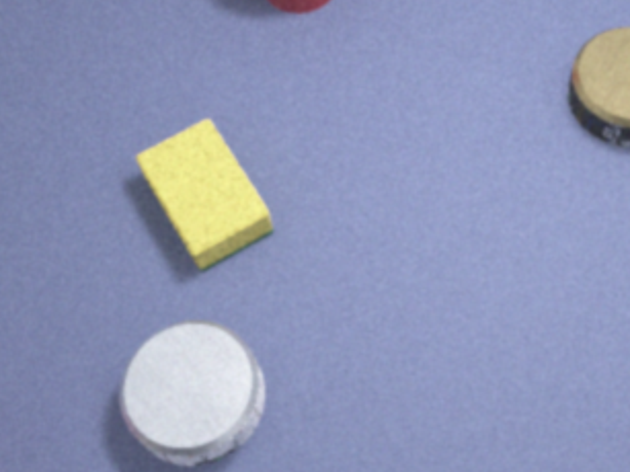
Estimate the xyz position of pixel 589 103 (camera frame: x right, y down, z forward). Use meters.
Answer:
(0.190, -0.092, 0.679)

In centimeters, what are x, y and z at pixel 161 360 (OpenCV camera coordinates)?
(-9.4, 7.6, 62.6)

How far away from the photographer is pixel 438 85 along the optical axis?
73.4 cm

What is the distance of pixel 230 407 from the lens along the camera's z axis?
610 millimetres

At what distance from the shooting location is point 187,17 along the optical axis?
77.9 centimetres

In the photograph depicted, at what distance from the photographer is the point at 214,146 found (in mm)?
690

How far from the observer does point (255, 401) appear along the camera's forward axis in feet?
2.013

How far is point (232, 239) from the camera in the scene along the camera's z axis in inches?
26.32

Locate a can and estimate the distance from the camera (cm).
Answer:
(628, 87), 68.0 cm

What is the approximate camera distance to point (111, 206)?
0.714 meters

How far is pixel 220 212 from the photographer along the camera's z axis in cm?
66.8
